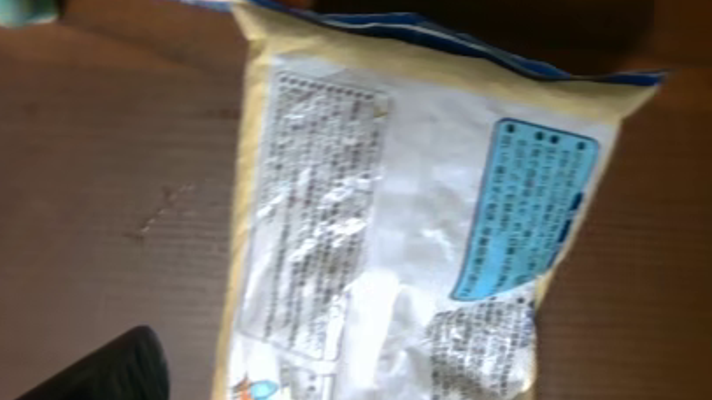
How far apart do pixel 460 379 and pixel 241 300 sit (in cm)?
7.4

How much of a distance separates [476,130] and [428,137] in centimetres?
1.4

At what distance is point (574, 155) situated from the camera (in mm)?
163

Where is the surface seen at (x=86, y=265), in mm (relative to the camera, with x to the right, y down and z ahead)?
(-101, 24, 231)

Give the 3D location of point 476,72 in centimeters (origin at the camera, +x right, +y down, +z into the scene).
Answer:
(3.5, -3.7, 16.1)

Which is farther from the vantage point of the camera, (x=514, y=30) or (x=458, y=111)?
(x=514, y=30)

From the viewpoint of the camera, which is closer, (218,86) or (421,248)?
(421,248)

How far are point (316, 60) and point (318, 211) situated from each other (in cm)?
4.5

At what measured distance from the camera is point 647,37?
0.187m

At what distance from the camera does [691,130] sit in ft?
0.639

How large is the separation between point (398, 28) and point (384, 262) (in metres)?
0.071

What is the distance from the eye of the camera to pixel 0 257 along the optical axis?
23.3 cm

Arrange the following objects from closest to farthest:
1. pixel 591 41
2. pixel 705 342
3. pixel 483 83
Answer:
pixel 483 83 < pixel 591 41 < pixel 705 342

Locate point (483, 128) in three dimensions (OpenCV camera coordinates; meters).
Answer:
(0.037, -0.021, 0.162)

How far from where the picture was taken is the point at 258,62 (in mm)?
168

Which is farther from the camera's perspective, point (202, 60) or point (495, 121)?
point (202, 60)

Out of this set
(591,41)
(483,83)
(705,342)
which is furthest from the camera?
(705,342)

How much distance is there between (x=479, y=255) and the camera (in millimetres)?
170

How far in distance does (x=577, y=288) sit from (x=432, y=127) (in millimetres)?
100

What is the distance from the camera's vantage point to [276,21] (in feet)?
0.549

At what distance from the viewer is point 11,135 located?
0.720 ft

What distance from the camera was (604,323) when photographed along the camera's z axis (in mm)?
219

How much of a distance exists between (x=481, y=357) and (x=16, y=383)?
0.187 meters
